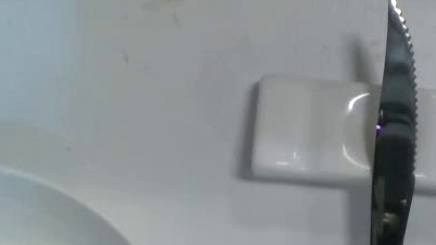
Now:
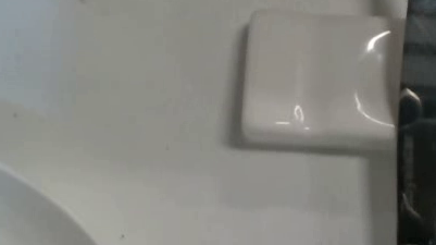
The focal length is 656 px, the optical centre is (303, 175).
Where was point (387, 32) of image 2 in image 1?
[367, 94]
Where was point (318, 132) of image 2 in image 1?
[311, 170]
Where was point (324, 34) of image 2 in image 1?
[318, 94]
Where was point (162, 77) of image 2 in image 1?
[188, 122]
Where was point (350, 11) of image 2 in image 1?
[338, 76]
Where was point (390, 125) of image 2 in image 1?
[368, 167]
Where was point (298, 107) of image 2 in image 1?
[296, 151]
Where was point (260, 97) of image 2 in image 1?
[267, 142]
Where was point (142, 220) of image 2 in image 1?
[168, 236]
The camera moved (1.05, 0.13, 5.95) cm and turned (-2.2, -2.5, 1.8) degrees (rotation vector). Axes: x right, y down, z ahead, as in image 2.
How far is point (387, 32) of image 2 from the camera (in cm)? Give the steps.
Same point in image 1: (367, 94)
Lens distortion: small
With the camera's turn undone = (367, 94) rotated by (2.2, 2.5, -1.8) degrees = (393, 65)
Parallax in y = 65 - 32 = 33 px
Pixels from centre = 65 - 175 = -110 px
Depth = (focal length * move down - pixels from centre * move ahead) / parallax = (656 * 0.13 - (-110) * 5.95) / 33 = (85.28 - (-654.5)) / 33 = 739.78 / 33 = 22.4 cm
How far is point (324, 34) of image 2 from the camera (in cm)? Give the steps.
Same point in image 1: (318, 94)
Lens distortion: small
With the camera's turn undone = (318, 94) rotated by (2.2, 2.5, -1.8) degrees = (344, 67)
Parallax in y = 67 - 34 = 33 px
Pixels from centre = 67 - 175 = -108 px
Depth = (focal length * move down - pixels from centre * move ahead) / parallax = (656 * 0.13 - (-108) * 5.95) / 33 = (85.28 - (-642.6)) / 33 = 727.88 / 33 = 22.1 cm
